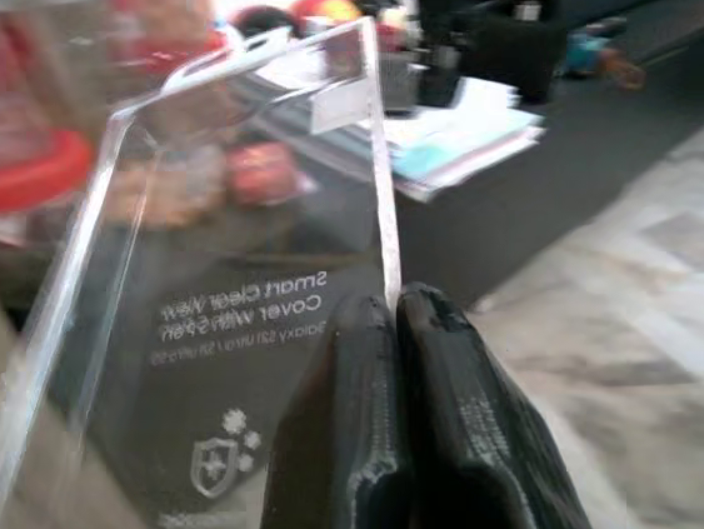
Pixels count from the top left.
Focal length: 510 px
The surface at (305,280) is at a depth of 12.5 cm.
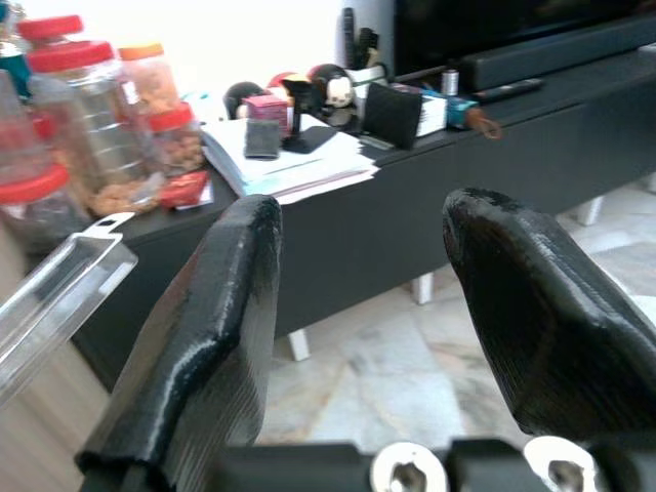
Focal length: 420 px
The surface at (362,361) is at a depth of 108.9 cm.
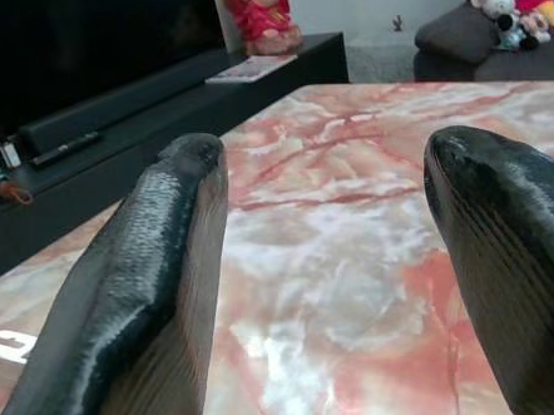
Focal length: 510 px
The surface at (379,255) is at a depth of 37.3 cm.
